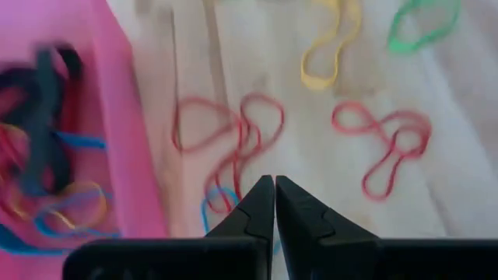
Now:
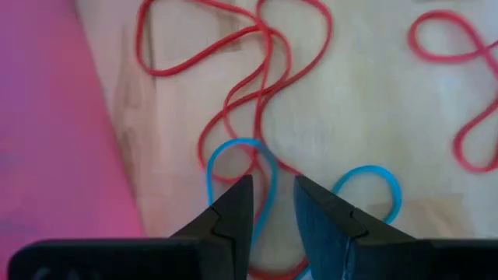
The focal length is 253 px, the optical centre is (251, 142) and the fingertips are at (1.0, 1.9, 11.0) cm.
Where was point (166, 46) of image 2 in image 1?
[188, 133]
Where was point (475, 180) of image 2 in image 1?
[378, 204]
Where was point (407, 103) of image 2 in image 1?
[332, 160]
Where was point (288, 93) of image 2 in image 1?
[258, 159]
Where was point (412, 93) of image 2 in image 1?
[335, 153]
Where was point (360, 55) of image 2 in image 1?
[302, 132]
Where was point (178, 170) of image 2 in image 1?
[194, 206]
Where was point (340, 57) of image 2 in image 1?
[290, 133]
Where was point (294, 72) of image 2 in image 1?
[262, 145]
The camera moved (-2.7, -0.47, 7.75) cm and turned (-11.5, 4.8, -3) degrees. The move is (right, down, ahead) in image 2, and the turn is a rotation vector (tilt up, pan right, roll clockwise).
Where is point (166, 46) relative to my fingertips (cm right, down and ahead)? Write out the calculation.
Same point in image 1: (188, 133)
Lens distortion: small
Without the rotation = (188, 133) rotated by (11.5, -4.8, 3) degrees = (165, 76)
Shift in y = 76 - 46 = 30 px
Pixels from centre = 76 - 142 = -66 px
Depth = (focal length × move down - pixels from centre × move ahead) / shift = (253 × (-0.47) - (-66) × 7.75) / 30 = (-118.91 - (-511.5)) / 30 = 392.59 / 30 = 13.1 cm
Right of the camera = (x - centre x) × depth / focal length = (166 - 251) × 13.1 / 253 = -4.4 cm
Down from the camera = (y - centre y) × depth / focal length = (46 - 142) × 13.1 / 253 = -5.0 cm
Offset = (right, down, depth) - fingertips = (-4.4, -5.0, 13.1) - (1.0, 1.9, 11.0) = (-5.4, -6.9, 2.1) cm
Is that point where the fingertips would close? no
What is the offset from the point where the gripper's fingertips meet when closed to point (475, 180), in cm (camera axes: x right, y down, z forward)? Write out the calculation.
Same point in image 1: (378, 204)
Lens distortion: small
Without the rotation = (378, 204) rotated by (11.5, -4.8, 3) degrees = (347, 156)
Shift in x = 347 - 475 = -128 px
Pixels from centre = 347 - 251 = 96 px
Depth = (focal length × move right - pixels from centre × move ahead) / shift = (253 × (-2.7) - 96 × 7.75) / (-128) = (-683.1 - 744) / (-128) = -1427.1 / (-128) = 11.1 cm
Right of the camera ≈ 10.0 cm
Down from the camera ≈ 1.7 cm
Offset = (right, down, depth) - fingertips = (10.0, 1.7, 11.1) - (1.0, 1.9, 11.0) = (9.0, -0.2, 0.1) cm
Is that point where the fingertips would close? no
